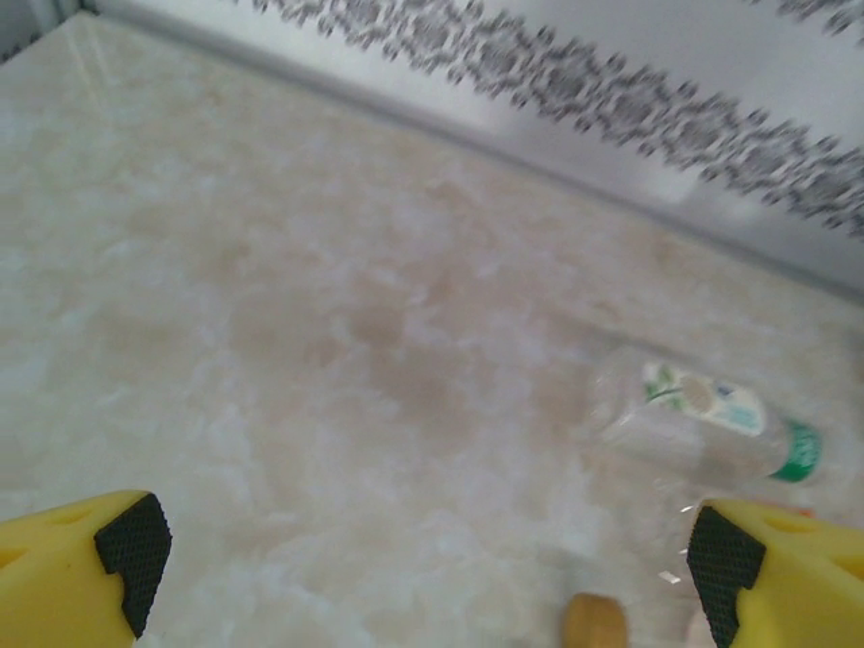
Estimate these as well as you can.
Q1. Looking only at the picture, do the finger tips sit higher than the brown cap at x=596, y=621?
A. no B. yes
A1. B

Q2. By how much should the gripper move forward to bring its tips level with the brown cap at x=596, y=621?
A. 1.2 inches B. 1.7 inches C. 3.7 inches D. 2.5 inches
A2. C

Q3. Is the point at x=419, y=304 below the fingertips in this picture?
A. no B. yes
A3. A

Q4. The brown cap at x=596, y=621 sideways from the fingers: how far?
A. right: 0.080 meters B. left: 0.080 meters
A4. A

